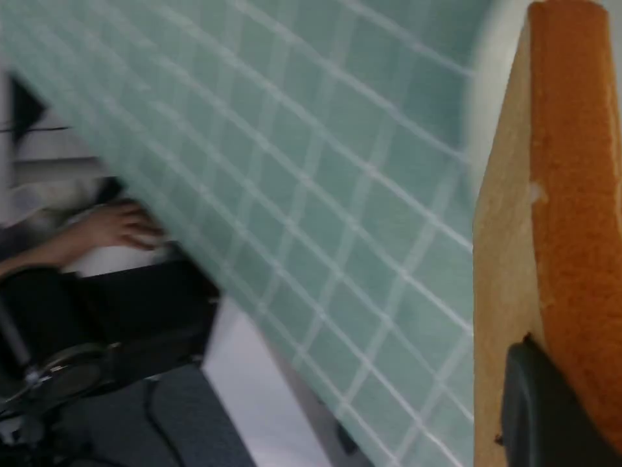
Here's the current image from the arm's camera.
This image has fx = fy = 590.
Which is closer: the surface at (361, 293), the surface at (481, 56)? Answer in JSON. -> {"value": "surface at (481, 56)"}
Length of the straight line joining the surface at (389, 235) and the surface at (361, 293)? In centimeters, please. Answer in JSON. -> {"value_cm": 4.9}
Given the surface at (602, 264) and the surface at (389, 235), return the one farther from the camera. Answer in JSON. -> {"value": "surface at (389, 235)"}
